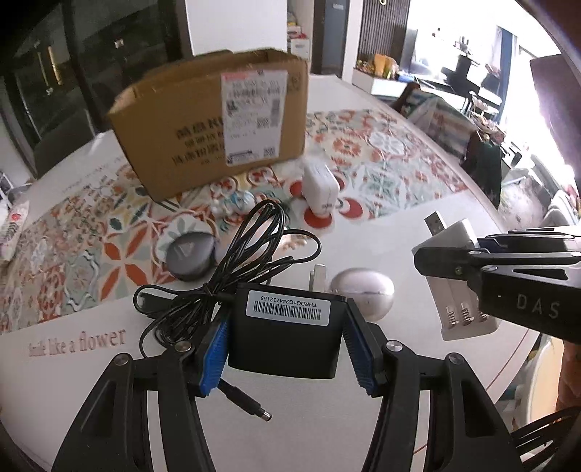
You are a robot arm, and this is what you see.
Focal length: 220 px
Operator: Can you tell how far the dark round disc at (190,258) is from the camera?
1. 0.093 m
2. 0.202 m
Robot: 2. 0.202 m
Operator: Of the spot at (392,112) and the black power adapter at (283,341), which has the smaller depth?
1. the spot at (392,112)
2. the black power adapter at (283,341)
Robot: 2. the black power adapter at (283,341)
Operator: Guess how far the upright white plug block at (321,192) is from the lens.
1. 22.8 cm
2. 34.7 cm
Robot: 1. 22.8 cm
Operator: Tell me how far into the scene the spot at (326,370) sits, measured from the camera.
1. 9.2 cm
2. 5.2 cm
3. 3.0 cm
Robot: 1. 9.2 cm
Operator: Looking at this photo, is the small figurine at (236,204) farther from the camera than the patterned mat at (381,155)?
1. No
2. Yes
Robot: 1. No
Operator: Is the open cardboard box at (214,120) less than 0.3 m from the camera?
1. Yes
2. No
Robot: 1. Yes
